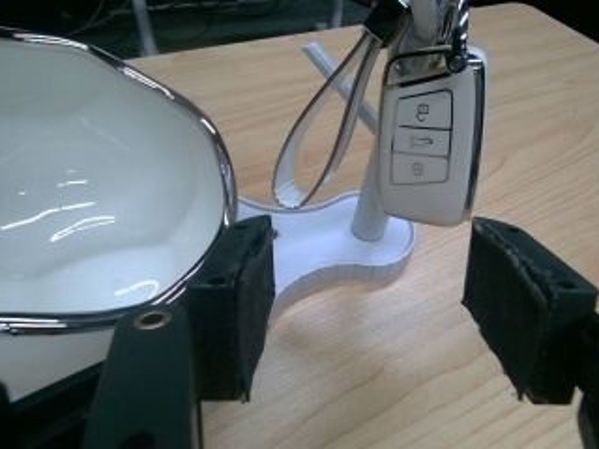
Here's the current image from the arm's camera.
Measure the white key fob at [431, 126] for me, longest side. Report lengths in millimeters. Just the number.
58
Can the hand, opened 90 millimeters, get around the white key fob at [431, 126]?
Yes
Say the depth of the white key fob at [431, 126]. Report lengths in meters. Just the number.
0.144
